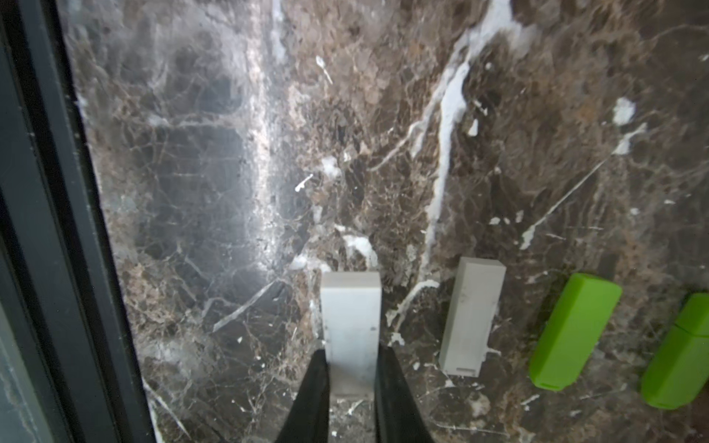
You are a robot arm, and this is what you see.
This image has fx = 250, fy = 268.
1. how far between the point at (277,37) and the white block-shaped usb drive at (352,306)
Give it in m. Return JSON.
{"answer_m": 0.095}
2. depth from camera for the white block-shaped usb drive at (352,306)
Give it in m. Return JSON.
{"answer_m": 0.075}
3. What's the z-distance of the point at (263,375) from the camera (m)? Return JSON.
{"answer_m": 0.136}
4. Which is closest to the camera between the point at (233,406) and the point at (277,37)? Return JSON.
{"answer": "point at (277,37)"}
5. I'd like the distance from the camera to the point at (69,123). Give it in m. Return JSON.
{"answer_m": 0.103}
